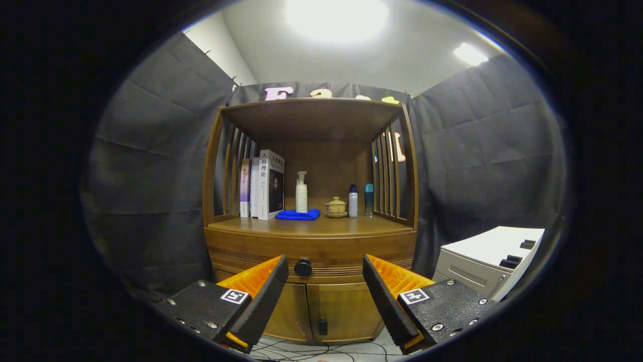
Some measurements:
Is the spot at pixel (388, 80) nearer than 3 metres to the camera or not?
yep
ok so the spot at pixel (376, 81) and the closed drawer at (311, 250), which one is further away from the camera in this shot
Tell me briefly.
the spot at pixel (376, 81)
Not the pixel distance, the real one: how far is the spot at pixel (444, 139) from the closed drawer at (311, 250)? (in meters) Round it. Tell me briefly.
Somewhere around 1.38 metres.
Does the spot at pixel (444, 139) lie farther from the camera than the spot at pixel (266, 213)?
yep
